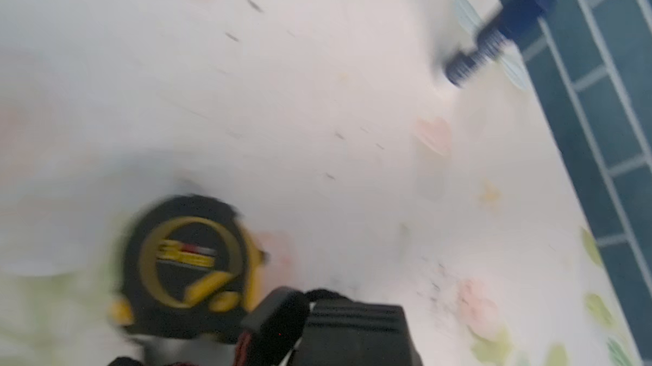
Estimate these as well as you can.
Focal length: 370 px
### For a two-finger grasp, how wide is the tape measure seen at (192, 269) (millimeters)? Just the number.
57

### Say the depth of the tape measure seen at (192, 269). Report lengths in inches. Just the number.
6.5

